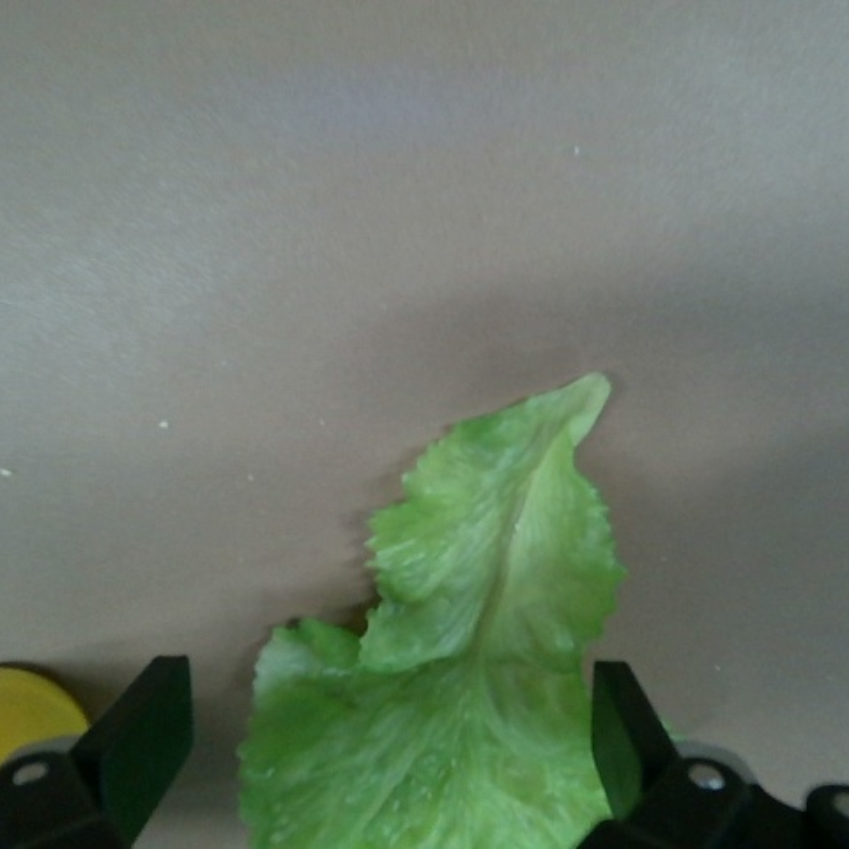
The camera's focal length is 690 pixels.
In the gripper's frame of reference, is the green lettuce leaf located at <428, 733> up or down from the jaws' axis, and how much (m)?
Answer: 0.023 m down
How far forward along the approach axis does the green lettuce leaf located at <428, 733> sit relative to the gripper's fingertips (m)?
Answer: 0.015 m
